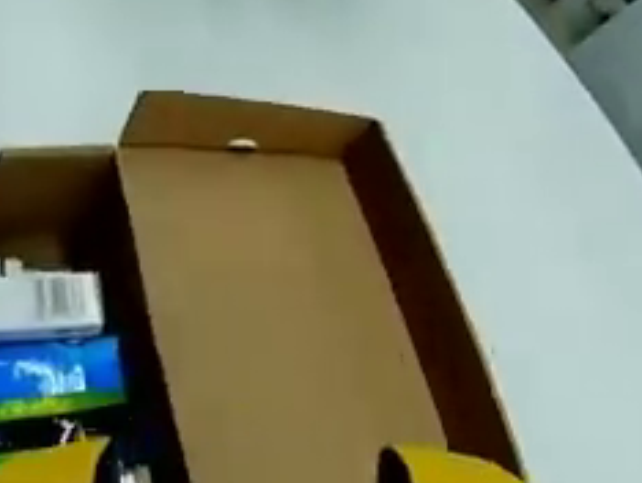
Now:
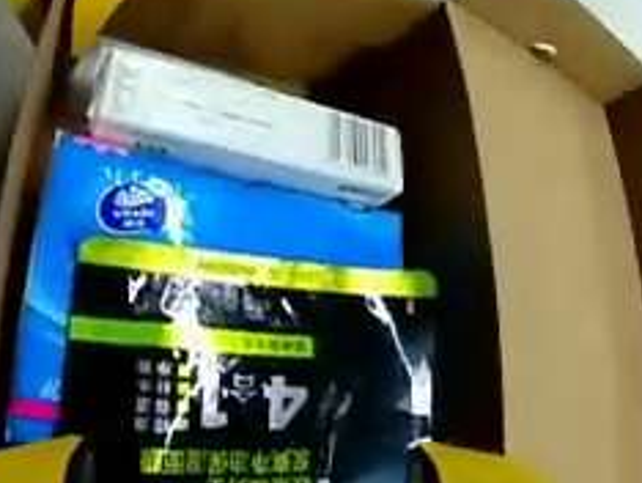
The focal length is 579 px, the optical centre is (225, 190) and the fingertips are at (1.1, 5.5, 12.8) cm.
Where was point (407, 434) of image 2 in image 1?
out of view
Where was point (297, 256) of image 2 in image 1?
[26, 394]
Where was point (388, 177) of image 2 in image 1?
[86, 315]
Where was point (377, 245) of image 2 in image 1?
[87, 371]
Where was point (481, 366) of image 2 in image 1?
[172, 445]
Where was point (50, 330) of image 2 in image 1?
out of view
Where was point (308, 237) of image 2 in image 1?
[33, 378]
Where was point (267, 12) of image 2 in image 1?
out of view
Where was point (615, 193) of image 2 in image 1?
[355, 231]
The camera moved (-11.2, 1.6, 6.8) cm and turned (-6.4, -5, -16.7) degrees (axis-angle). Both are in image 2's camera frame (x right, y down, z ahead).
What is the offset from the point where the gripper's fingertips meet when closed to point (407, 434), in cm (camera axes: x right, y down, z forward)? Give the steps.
Match in image 1: out of view, so can't triangulate
Estimated depth: about 17.3 cm
Right of the camera: about 6.0 cm
Down from the camera: about 8.1 cm
From the fingertips = (right, down, depth) - fingertips = (6.0, 8.1, 17.3) - (1.1, 5.5, 12.8) = (4.9, 2.6, 4.5) cm
Between the fingers? no
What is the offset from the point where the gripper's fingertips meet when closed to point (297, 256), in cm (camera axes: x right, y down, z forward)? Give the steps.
Match in image 1: (26, 394)
Lens distortion: too large to triangulate
Estimated depth: about 18.8 cm
Right of the camera = (x - centre x) * depth / focal length = (297 - 225) * 18.8 / 579 = 2.3 cm
Down from the camera = (y - centre y) * depth / focal length = (256 - 190) * 18.8 / 579 = 2.1 cm
From the fingertips = (right, down, depth) - fingertips = (2.3, 2.1, 18.8) - (1.1, 5.5, 12.8) = (1.2, -3.4, 6.0) cm
Between the fingers? no
